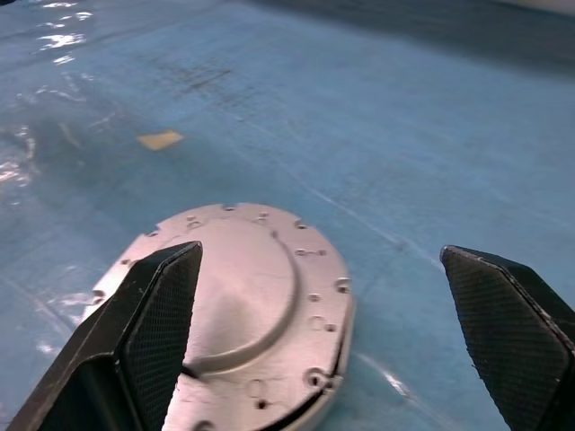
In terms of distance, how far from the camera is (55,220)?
20.8cm

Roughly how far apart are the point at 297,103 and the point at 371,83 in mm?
74

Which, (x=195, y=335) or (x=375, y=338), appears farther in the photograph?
(x=375, y=338)

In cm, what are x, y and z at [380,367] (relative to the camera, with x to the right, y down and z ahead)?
(3.8, 5.9, 13.9)

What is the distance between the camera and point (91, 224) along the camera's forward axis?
0.20 m

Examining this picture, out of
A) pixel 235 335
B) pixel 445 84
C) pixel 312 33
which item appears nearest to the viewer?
pixel 235 335

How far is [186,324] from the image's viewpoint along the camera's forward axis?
0.288 feet

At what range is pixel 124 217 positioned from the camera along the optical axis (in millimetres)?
205

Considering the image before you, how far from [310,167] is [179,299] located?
0.16 meters

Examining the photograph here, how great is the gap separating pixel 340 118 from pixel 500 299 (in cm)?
21.9

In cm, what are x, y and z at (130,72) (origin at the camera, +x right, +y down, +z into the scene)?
(-15.3, -14.5, 35.4)

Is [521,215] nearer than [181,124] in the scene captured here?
Yes

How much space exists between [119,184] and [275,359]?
17.1 cm

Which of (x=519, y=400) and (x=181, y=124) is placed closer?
(x=519, y=400)

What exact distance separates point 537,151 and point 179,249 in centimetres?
25.1

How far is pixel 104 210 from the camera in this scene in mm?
211

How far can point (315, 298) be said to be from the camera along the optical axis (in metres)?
0.12

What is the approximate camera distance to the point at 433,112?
0.28 m

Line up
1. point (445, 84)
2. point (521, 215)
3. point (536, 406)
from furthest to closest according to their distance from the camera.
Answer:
point (445, 84), point (521, 215), point (536, 406)

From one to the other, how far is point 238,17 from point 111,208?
358 mm

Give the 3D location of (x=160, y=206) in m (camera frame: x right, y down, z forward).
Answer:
(-0.073, -0.006, 0.210)

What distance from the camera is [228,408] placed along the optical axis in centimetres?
10.0

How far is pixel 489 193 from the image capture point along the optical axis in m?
0.21
